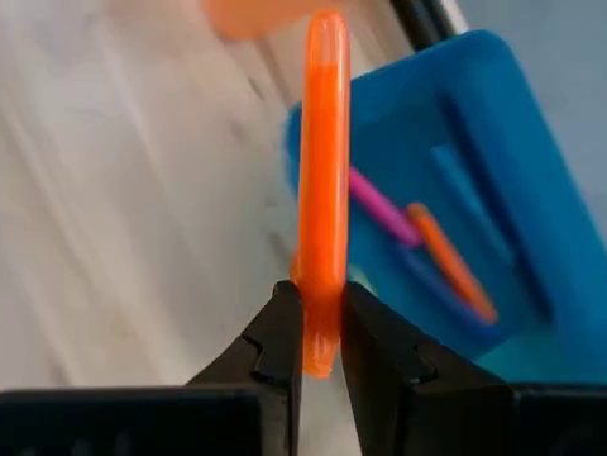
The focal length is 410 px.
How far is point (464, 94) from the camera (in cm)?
24.2
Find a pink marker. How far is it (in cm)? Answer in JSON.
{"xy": [376, 203], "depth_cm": 24.7}
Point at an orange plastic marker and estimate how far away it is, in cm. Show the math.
Location: (320, 266)
Edges: (299, 193), (348, 195)
Apparent size = √((348 - 299)² + (195 - 193)²) = 49 px
True size ≈ 1.2 cm
Distance = focal length · true size / apparent size = 410 · 1.2 / 49 = 10.0 cm
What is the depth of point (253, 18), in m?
0.255
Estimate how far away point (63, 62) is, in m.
0.241
